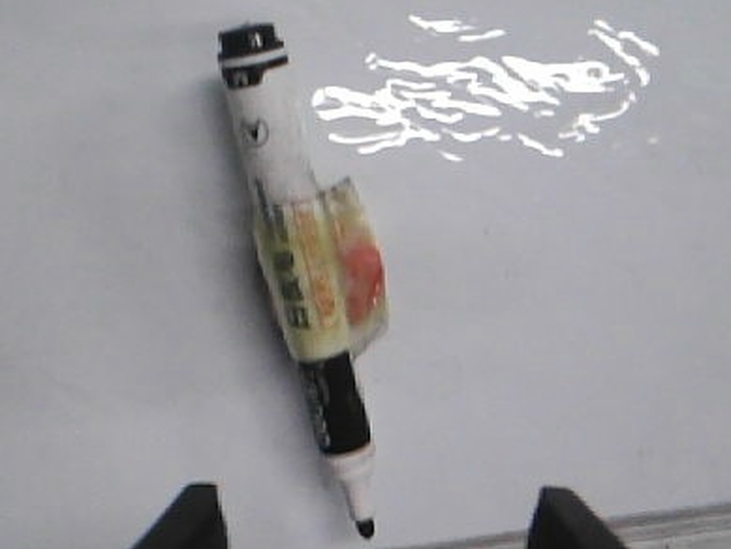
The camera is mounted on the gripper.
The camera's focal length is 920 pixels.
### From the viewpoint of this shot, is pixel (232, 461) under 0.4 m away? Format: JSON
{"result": true}

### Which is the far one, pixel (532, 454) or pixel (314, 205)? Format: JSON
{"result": "pixel (532, 454)"}

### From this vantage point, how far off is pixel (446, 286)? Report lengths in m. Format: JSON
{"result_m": 0.246}

